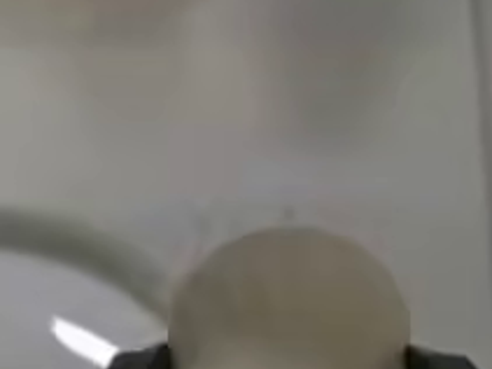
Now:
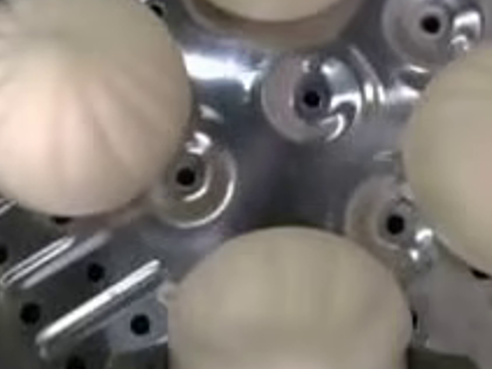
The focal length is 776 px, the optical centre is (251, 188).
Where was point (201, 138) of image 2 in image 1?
out of view
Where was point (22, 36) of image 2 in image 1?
out of view
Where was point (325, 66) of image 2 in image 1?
out of view
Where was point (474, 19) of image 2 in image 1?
out of view
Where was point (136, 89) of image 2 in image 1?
out of view
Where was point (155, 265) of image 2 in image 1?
out of view
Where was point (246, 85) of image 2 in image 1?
out of view
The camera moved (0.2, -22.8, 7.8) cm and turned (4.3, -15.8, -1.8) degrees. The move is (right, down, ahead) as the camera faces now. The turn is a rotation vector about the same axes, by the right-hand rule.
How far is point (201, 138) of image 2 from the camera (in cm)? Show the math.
Match in image 1: out of view, so can't triangulate
Estimated depth ≈ 26.6 cm
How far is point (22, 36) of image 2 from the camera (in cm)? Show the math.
Match in image 1: out of view, so can't triangulate
Estimated depth ≈ 23.0 cm
